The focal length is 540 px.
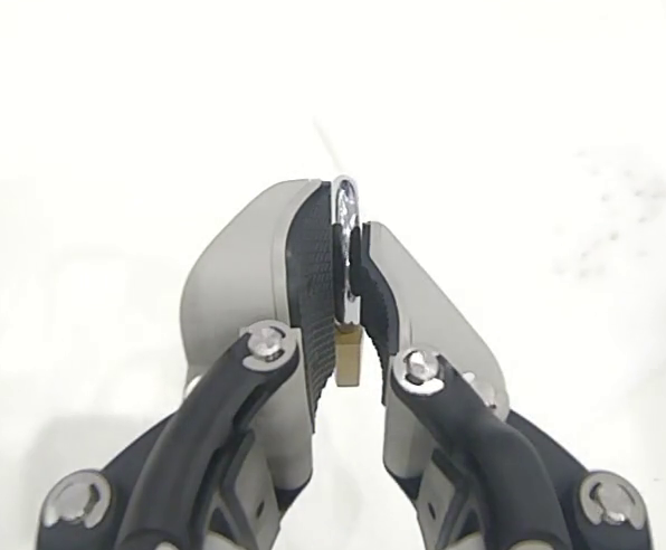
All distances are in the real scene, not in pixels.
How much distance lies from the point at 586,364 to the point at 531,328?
39 mm

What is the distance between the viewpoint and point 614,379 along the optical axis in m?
0.29

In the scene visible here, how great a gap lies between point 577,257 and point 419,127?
11.7 cm

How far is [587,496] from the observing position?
0.07 metres

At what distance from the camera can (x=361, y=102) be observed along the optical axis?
0.28m

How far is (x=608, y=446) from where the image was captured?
275mm

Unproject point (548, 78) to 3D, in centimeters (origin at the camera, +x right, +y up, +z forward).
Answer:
(13.9, 12.7, 33.1)

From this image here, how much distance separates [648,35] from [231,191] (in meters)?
0.35

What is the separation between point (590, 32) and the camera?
1.177 feet

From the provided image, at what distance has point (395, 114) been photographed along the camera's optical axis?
28.3 centimetres

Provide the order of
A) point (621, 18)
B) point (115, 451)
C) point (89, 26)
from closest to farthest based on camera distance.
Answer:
point (115, 451), point (89, 26), point (621, 18)

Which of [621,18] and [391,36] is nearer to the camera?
[391,36]

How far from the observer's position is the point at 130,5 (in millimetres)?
249

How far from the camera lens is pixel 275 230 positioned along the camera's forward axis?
10.8cm

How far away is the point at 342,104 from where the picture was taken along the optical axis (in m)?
0.27

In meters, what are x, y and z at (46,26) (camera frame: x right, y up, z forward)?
(-0.129, 0.111, 0.233)

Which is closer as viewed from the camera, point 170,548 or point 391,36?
point 170,548

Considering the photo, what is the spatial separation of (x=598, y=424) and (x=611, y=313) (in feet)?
0.21

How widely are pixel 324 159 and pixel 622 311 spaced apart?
0.631ft

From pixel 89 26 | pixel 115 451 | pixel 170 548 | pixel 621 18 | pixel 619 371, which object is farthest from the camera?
pixel 621 18

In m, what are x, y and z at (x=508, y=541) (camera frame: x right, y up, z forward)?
(0.022, -0.033, 0.066)

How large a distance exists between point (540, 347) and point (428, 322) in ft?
0.64
